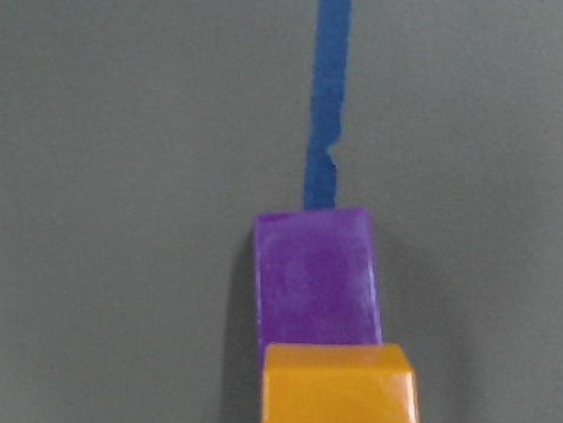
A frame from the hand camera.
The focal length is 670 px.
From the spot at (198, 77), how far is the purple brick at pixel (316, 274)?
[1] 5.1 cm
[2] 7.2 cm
2
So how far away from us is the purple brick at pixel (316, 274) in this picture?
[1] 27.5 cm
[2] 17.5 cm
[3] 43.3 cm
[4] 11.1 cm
2
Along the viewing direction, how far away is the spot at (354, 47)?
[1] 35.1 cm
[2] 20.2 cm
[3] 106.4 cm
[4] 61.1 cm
2
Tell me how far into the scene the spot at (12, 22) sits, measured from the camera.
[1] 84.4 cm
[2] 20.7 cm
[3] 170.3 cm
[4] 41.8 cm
2
